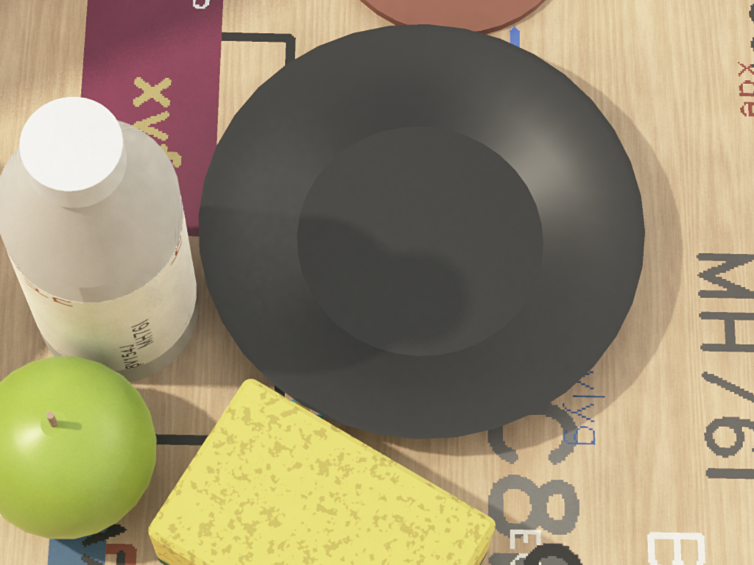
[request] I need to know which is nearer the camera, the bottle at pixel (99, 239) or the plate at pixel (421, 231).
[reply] the bottle
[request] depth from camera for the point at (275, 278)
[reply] 72.2 centimeters
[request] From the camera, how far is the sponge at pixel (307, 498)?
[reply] 66.2 centimeters
